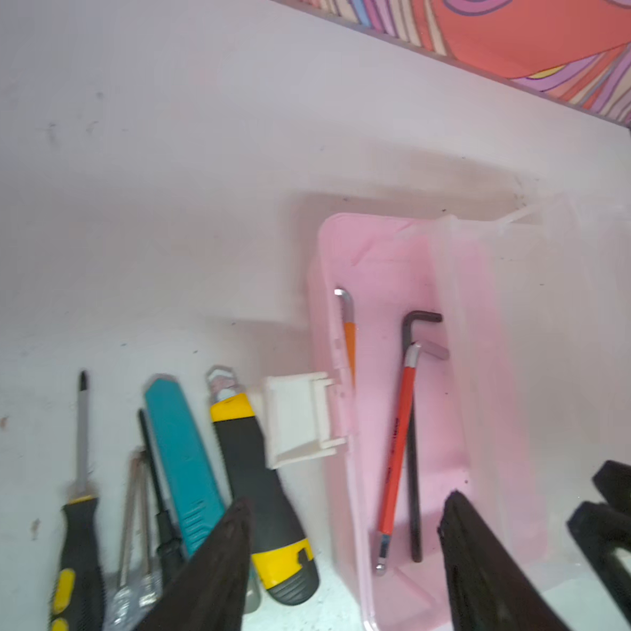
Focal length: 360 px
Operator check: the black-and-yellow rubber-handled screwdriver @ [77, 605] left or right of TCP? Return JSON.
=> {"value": "left"}
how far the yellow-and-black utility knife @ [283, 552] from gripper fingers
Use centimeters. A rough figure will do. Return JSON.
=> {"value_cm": 19}
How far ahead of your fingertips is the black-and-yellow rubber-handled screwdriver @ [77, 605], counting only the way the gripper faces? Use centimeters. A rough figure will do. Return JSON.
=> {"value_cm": 5}
